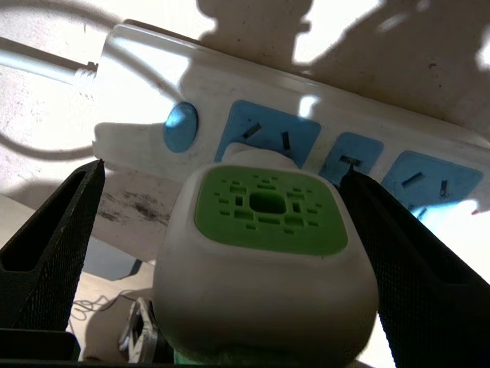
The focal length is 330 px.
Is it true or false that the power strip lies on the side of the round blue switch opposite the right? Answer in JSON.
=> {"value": "false"}
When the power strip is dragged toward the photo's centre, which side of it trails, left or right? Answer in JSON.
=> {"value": "right"}
